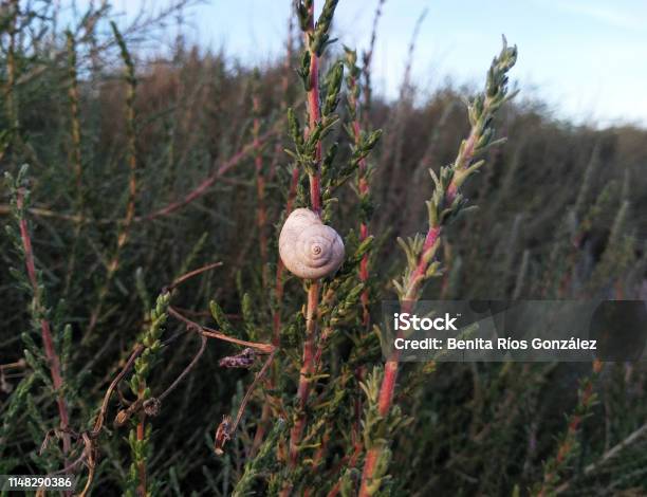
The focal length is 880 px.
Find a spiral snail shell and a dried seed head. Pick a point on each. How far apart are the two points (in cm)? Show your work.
Spiral snail shell: pixel (310, 245), depth ~ 18.7 cm
Dried seed head: pixel (222, 435), depth ~ 18.8 cm
Gap across the image ~ 4.5 cm
Depth gap = 18.8 - 18.7 = 0.1 cm
Distance = sqrt(gap across the image**2 + depth gap**2) = sqrt(4.5**2 + 0.1**2) = 4.5 cm
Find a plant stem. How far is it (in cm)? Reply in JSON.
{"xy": [43, 325], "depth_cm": 21.8}
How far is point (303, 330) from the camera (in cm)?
20.3
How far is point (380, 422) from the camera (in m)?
0.172
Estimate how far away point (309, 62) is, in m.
0.190
